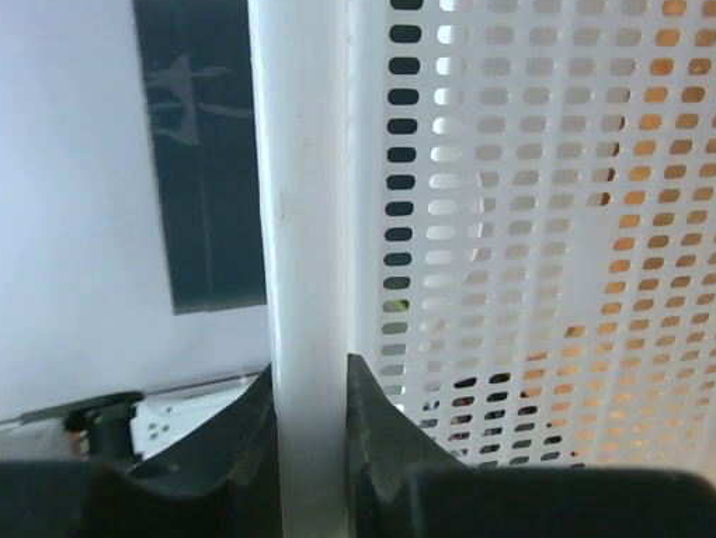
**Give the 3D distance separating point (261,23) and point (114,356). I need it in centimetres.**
60.9 cm

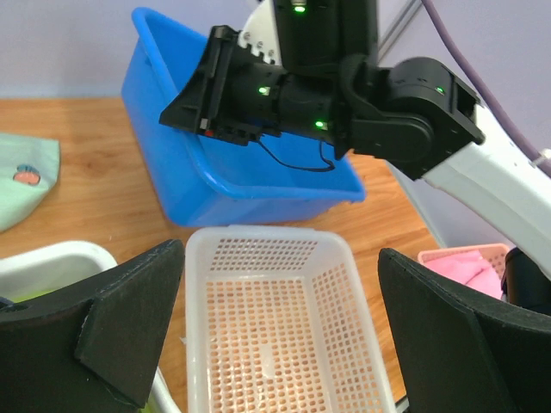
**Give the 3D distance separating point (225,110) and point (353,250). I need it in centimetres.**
46.9 cm

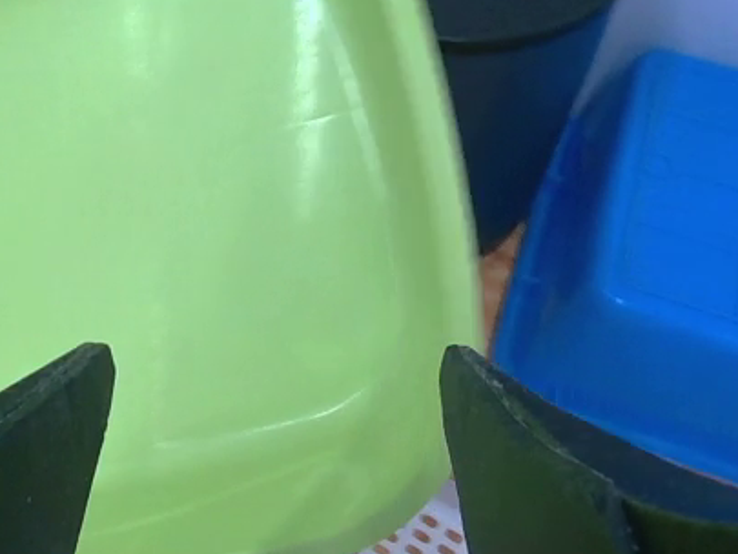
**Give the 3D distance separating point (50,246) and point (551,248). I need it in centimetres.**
40.8 cm

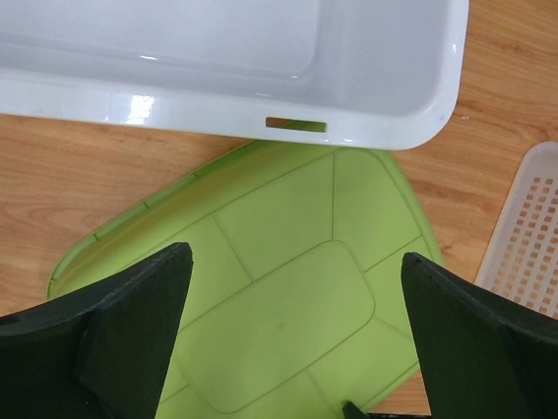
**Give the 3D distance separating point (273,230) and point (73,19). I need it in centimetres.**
24.2 cm

